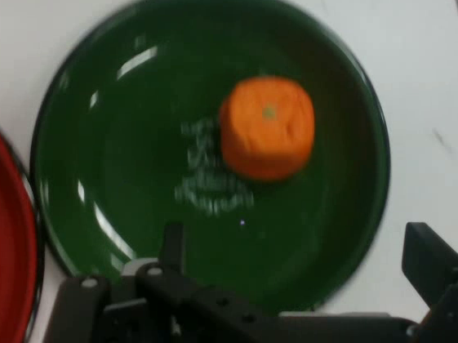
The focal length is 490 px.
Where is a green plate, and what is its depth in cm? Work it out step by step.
Position in the image: (126, 162)
Opposite edges: (41, 109), (389, 176)
Size in the image = sqrt((389 - 41)^2 + (176 - 109)^2) = 354 px
Actual size ≈ 22.6 cm
Depth = focal length * actual size / size in the image = 490 * 22.6 / 354 = 31.3 cm
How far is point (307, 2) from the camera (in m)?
0.356
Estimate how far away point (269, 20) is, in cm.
34.0
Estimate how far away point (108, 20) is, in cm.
32.5
